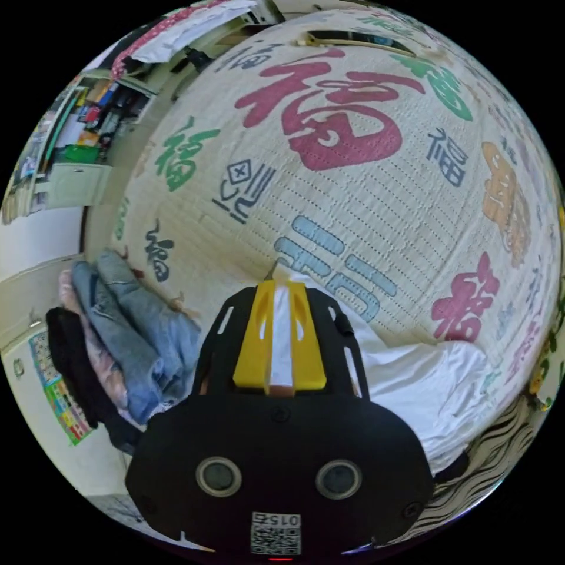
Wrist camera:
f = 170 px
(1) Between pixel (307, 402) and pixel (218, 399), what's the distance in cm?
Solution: 3.1 centimetres.
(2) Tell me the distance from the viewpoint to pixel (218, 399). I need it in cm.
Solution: 4.7 centimetres.
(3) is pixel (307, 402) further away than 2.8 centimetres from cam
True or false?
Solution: True.
